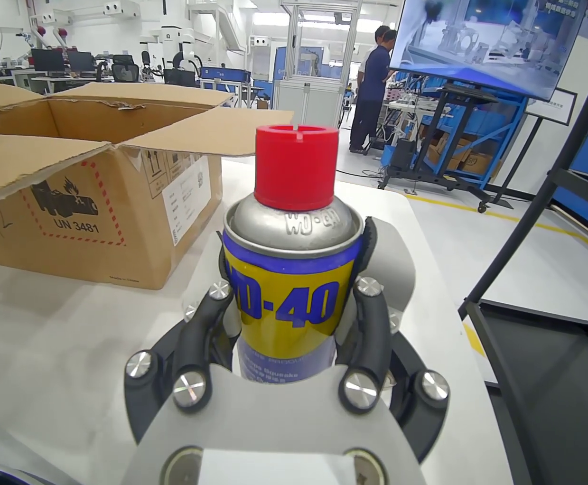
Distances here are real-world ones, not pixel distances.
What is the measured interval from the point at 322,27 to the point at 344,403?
4.563 m

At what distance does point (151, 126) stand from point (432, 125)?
2598 mm

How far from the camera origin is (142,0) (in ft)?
13.175

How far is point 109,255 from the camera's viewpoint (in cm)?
21.7

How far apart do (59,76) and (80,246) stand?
17.176 ft

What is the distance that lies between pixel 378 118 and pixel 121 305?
13.156 feet

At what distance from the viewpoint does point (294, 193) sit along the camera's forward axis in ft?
0.278

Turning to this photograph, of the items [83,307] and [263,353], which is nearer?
[263,353]

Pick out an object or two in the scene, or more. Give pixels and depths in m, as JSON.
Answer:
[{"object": "spray can", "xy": [288, 277], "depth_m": 0.086}]

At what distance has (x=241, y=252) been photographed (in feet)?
0.288

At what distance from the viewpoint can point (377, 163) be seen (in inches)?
123.59

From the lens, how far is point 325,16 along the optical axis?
9.796ft

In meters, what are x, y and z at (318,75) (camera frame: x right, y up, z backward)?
(0.356, 2.463, -3.203)

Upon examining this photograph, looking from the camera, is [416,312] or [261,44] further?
[261,44]

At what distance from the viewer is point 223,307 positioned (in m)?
0.086

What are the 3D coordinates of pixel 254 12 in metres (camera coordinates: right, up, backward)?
(-0.845, 4.898, -4.355)

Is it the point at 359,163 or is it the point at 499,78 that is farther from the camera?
the point at 359,163

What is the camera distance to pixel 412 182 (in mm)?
2595
